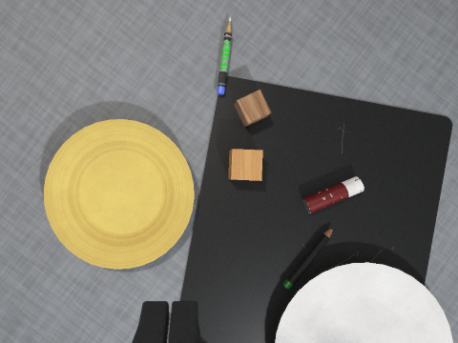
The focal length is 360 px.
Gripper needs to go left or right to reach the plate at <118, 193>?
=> Left, I think.
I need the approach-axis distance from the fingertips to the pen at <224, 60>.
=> Looks like 0.341 m.
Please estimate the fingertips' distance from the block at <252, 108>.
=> Around 0.307 m to the block at <252, 108>.
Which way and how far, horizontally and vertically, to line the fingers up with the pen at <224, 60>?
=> Approximately 0.037 m to the right and 0.035 m up.
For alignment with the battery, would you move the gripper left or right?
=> Right, I think.
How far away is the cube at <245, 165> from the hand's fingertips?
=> The cube at <245, 165> is 0.284 m away.
